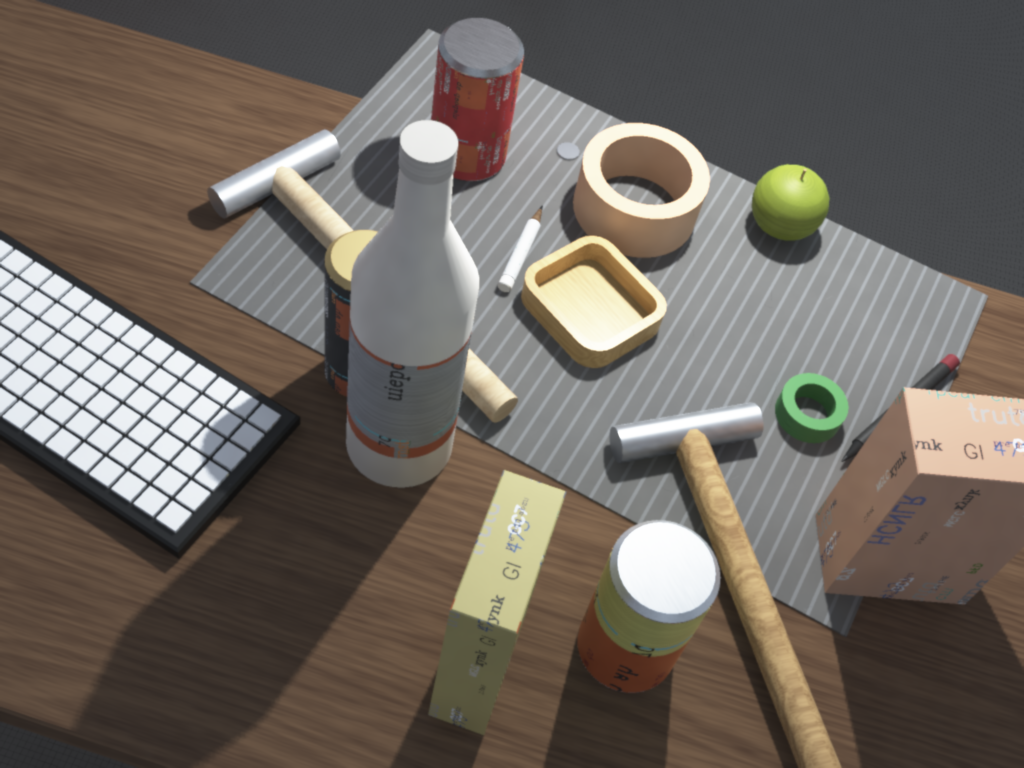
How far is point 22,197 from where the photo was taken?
3.226 ft

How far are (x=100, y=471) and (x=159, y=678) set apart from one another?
0.147m

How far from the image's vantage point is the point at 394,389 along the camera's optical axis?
77.9cm

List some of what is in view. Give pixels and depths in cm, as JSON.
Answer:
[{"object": "can", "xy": [477, 92], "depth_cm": 96.2}, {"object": "coin", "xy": [568, 151], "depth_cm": 107.9}]

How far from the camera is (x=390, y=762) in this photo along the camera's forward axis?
77.6 centimetres

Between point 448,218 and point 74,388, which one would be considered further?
point 74,388

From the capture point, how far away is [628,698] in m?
0.818

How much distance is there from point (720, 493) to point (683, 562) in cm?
15.1

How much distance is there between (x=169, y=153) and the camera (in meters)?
1.027

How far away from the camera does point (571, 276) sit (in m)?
1.002

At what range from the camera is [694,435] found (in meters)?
0.905

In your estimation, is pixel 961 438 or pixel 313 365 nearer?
pixel 961 438

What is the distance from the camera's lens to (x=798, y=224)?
1.018m

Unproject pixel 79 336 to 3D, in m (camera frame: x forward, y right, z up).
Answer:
(0.899, -0.308, 0.034)

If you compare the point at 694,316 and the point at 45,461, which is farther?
the point at 694,316

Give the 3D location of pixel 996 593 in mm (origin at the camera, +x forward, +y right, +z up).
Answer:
(895, 344, -149)

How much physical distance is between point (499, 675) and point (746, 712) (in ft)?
0.666

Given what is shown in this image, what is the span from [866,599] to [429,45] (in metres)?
0.612
